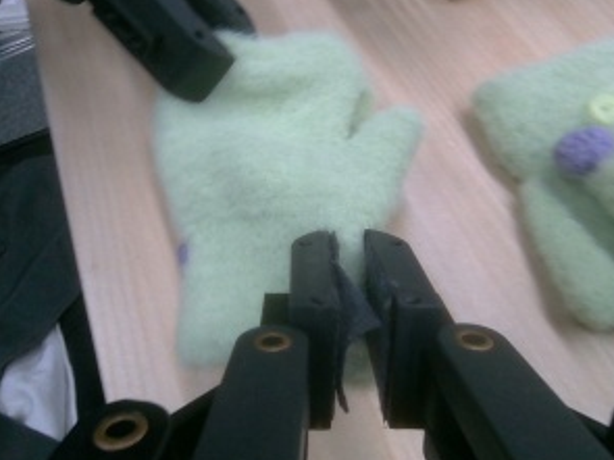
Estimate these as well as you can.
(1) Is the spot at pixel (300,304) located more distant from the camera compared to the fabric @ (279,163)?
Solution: no
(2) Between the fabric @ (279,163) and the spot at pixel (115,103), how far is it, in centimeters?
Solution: 11 cm
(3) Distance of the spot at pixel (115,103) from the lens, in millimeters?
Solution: 189 mm
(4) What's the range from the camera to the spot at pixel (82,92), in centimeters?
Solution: 19 cm
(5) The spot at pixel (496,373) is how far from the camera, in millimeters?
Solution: 61 mm
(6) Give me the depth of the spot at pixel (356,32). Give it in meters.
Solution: 0.19 m
